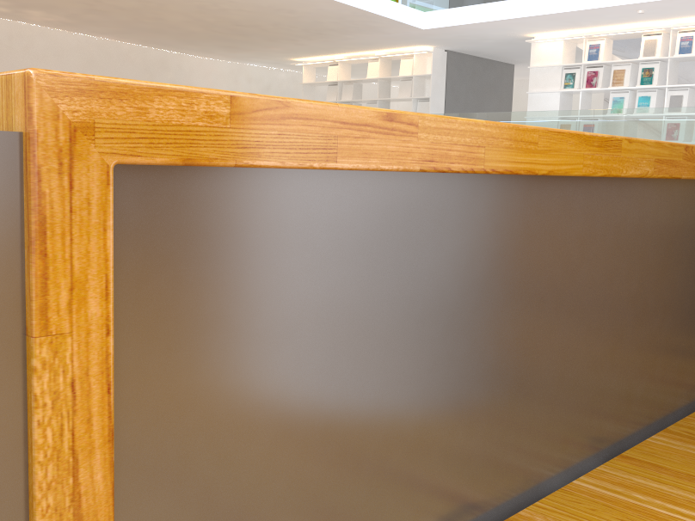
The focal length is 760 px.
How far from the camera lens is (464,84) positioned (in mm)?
11888

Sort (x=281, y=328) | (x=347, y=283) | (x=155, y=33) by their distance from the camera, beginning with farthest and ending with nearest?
(x=155, y=33) → (x=347, y=283) → (x=281, y=328)

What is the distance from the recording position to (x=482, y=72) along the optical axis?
12200 millimetres

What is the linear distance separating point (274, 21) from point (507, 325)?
32.6 ft

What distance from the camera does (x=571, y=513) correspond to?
823 millimetres

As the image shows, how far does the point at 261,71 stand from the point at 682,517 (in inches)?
555

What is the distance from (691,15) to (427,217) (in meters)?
9.06

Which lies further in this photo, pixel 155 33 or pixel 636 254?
pixel 155 33

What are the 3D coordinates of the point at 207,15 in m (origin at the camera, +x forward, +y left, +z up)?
(10.16, 1.87, 3.27)

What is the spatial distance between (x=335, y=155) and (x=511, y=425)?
0.40 meters

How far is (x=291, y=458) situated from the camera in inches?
22.9

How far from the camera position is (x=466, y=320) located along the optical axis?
73 cm

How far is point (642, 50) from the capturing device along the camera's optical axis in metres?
9.12

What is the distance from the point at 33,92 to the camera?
1.32 feet

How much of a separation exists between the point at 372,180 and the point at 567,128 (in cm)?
318

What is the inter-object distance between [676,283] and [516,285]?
0.44 m

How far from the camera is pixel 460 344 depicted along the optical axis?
2.39 ft

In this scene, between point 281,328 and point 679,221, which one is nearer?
point 281,328

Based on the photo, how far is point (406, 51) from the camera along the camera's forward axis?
38.6ft

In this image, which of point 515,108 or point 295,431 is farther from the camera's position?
point 515,108

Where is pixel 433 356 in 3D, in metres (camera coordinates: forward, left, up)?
(0.70, -0.08, -0.09)

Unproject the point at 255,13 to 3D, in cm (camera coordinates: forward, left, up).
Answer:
(979, 118, 318)

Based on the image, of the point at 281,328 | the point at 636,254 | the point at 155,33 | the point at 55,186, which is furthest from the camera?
the point at 155,33
